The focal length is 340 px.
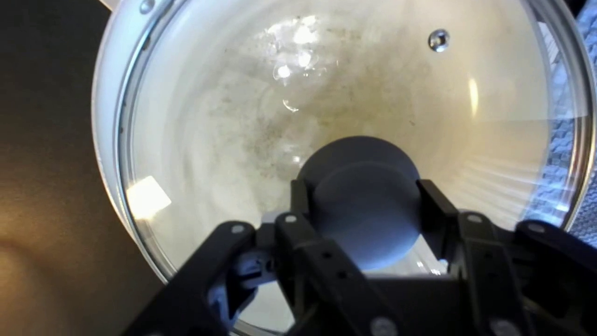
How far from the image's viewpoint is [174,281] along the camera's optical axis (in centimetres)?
9.1

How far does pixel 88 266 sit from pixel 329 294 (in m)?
0.319

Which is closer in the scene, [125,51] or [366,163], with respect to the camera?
[366,163]

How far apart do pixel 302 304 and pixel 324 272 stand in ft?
0.070

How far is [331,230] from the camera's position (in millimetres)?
154

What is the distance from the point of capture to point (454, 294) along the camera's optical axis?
90 mm

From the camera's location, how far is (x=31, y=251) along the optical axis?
12.38 inches

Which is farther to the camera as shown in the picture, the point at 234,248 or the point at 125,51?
the point at 125,51

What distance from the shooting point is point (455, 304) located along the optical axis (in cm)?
8.7

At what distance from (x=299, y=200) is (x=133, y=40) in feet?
0.417

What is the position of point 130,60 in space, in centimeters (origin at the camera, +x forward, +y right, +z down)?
(18.6, -9.2, -5.9)

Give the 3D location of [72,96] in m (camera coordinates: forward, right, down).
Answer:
(0.266, -0.177, -0.056)

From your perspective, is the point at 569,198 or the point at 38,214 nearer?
the point at 569,198

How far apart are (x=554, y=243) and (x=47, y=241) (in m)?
0.372

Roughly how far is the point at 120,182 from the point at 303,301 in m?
0.150

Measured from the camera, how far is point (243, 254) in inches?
4.26

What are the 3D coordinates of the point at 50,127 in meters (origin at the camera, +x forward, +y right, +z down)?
(0.274, -0.200, -0.034)

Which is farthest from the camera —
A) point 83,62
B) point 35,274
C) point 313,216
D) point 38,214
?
point 35,274

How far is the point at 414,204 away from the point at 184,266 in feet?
0.340

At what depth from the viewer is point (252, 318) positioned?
23.4 centimetres

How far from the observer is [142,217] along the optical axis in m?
0.212

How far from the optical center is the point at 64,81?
10.35 inches

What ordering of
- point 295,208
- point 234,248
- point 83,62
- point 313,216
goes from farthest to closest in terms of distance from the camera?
point 83,62, point 313,216, point 295,208, point 234,248
